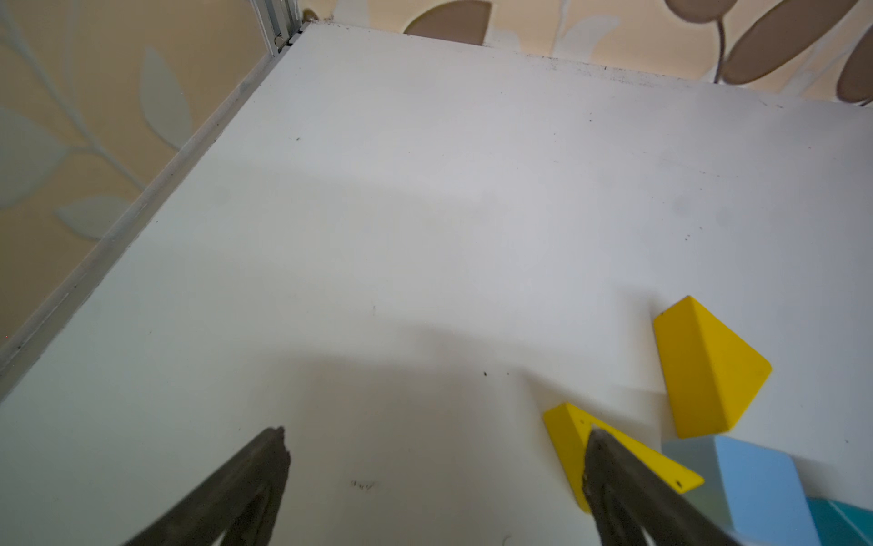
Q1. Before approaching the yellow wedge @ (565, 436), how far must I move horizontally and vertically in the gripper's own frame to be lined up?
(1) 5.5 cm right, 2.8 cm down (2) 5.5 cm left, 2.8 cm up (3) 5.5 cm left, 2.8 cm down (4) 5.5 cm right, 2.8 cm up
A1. 1

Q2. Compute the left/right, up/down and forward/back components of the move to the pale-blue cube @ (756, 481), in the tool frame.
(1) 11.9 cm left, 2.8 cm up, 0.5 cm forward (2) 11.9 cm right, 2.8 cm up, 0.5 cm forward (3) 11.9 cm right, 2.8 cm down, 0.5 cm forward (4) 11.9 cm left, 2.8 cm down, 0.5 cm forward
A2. 3

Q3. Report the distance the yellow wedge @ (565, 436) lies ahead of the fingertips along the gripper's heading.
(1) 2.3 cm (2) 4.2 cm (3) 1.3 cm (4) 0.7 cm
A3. 1

